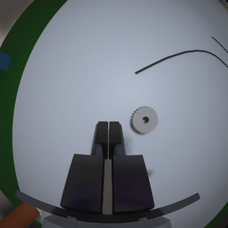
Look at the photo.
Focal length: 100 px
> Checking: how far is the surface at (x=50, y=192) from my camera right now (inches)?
The camera is 6.9 in from the surface at (x=50, y=192).
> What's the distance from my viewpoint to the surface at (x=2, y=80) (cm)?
About 114.2 cm.
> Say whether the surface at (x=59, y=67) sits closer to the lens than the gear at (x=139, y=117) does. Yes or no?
no
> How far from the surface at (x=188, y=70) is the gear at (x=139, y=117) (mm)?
Just about 139 mm.
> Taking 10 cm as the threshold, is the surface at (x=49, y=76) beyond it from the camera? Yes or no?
yes
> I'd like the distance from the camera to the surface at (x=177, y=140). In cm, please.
It's roughly 14.8 cm from the lens.
